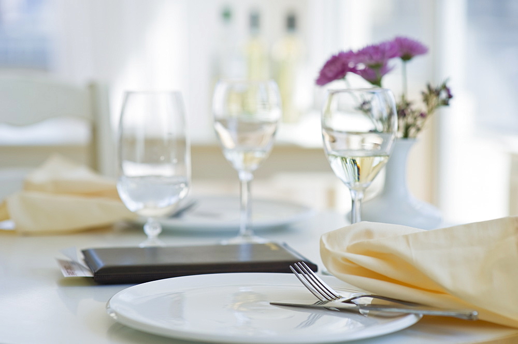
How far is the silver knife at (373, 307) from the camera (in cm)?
112.5
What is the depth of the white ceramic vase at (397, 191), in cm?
142.4
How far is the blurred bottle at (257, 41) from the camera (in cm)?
324.9
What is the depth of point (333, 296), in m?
1.16
